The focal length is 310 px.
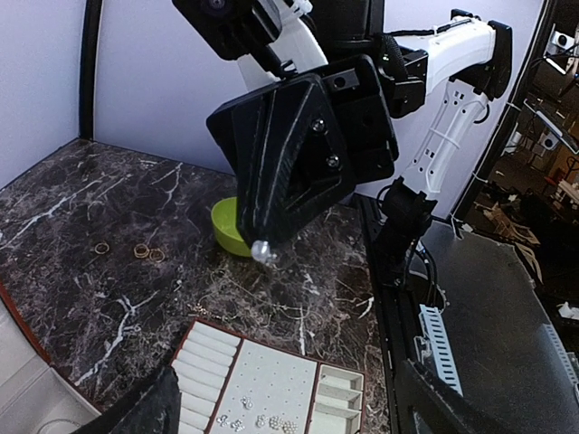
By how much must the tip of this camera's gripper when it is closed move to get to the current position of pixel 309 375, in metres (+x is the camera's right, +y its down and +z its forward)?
(0.028, 0.119, 0.218)

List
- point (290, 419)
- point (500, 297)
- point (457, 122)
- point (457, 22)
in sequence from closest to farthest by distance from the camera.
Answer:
1. point (290, 419)
2. point (457, 22)
3. point (457, 122)
4. point (500, 297)

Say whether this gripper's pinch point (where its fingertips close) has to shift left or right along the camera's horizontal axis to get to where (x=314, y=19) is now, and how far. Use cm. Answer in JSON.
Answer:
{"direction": "right", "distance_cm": 2.0}

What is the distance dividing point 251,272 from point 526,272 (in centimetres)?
75.5

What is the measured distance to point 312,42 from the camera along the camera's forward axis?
0.152 metres

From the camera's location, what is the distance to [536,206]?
2.705m

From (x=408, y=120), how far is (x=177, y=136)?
54.0 cm

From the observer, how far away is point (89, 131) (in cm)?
70.3

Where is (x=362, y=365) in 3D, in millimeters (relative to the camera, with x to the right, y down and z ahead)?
(103, 189, 359)

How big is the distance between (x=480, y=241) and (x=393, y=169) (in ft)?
2.463

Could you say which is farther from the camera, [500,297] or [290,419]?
[500,297]

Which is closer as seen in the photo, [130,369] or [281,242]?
[281,242]

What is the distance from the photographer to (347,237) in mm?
588

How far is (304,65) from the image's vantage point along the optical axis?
16.0 cm

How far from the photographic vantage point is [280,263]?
482mm

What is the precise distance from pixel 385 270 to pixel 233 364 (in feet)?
1.057

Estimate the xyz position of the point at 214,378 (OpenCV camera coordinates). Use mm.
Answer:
(-68, 162, 281)

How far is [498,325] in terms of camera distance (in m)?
0.470

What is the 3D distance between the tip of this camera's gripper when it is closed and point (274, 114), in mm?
110

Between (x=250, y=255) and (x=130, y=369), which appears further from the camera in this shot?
(x=250, y=255)

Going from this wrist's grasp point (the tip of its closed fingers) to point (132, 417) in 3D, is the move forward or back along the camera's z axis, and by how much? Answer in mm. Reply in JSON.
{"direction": "back", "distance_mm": 32}

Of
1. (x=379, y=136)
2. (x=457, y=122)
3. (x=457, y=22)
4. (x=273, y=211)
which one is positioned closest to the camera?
(x=273, y=211)

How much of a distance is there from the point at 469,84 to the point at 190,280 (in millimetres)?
496

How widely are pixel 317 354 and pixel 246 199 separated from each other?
0.305 metres

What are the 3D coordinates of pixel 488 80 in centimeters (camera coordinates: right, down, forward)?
(29.6, -19.7, 34.7)

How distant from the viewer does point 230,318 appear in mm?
374

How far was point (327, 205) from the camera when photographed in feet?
0.482
